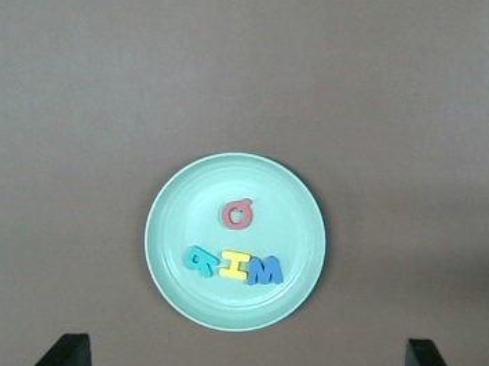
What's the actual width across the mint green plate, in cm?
Around 19.8 centimeters, I'd say.
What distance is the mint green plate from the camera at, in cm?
Roughly 60.7 centimeters from the viewpoint.
